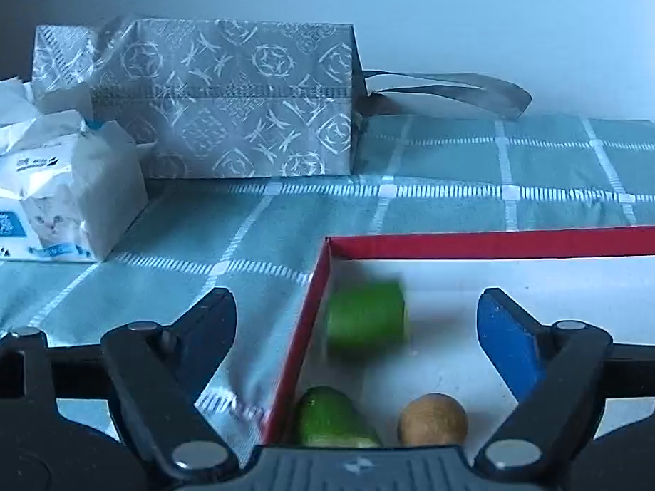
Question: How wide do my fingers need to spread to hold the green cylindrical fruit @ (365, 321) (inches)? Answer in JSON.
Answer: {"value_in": 1.5}

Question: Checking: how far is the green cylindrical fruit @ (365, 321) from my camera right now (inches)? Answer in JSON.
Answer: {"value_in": 9.3}

